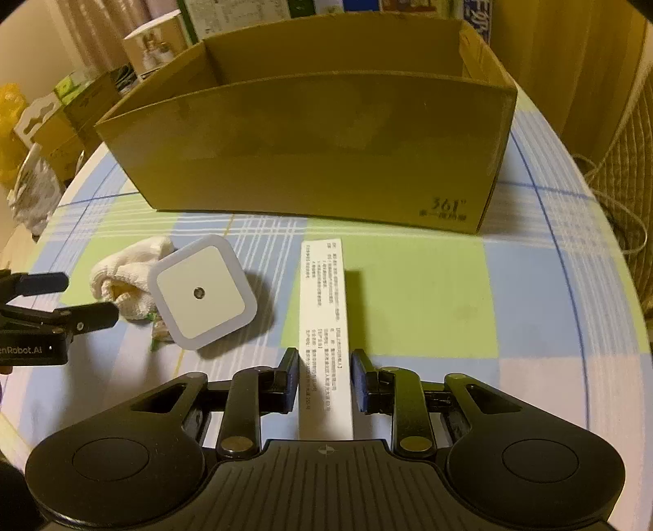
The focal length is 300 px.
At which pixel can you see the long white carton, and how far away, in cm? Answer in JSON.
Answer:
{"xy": [324, 326], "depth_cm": 13.7}

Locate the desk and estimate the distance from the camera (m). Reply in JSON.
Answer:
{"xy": [408, 286], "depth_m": 0.211}

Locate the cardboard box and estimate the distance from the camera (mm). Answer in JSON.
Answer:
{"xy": [309, 155], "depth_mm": 194}

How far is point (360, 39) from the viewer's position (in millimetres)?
264

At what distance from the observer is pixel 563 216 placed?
0.222 meters

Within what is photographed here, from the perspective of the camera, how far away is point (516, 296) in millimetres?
192

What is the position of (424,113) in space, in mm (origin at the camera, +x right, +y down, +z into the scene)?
(55, -93, 145)

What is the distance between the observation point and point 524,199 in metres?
0.237

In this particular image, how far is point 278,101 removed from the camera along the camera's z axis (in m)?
0.158

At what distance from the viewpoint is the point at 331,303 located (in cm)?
14.3

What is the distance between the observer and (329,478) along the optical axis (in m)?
0.048

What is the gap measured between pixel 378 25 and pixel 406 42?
3.7 centimetres

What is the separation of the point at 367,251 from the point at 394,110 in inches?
4.37

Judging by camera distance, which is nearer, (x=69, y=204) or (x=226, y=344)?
(x=226, y=344)

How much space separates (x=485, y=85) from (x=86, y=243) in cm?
43.5

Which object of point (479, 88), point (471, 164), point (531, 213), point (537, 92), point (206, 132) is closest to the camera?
point (479, 88)

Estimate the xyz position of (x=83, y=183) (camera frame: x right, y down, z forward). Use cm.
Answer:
(-42.4, -17.2, 38.9)

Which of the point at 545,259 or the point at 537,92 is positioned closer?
the point at 545,259

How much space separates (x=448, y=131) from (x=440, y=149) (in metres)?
0.015

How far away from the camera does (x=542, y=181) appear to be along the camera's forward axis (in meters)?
0.246
